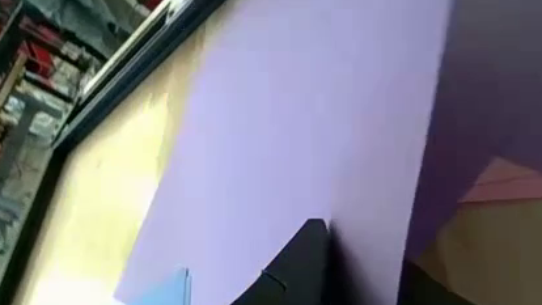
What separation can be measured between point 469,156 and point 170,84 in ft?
1.100

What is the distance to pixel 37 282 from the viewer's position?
457mm

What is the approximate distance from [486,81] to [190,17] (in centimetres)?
34.8

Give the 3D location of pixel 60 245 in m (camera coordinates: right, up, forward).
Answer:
(-0.223, -0.099, 0.458)

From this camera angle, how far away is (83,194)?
48.4 centimetres

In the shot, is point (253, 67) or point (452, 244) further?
point (253, 67)

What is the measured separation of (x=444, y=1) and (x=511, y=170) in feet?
0.305

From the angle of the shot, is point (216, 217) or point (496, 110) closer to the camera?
point (496, 110)

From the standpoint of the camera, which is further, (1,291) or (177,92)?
(1,291)

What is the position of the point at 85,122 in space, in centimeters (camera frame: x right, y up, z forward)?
(-24.6, 4.0, 57.9)

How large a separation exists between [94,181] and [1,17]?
12.088 ft

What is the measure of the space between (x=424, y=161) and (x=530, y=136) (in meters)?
0.038

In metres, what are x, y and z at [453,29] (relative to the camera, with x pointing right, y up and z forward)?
(0.080, 0.054, 0.182)

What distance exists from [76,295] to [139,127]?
0.171 metres

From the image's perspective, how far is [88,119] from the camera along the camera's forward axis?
22.61 inches

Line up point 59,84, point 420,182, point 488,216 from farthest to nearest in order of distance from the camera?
point 59,84 > point 420,182 > point 488,216

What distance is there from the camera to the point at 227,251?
0.715ft

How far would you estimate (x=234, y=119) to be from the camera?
287mm

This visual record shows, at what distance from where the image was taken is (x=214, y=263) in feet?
0.730

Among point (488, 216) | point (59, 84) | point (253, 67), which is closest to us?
point (488, 216)

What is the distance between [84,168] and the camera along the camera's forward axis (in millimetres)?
528

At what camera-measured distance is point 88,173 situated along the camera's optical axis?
1.649 ft

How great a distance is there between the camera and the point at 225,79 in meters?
0.331
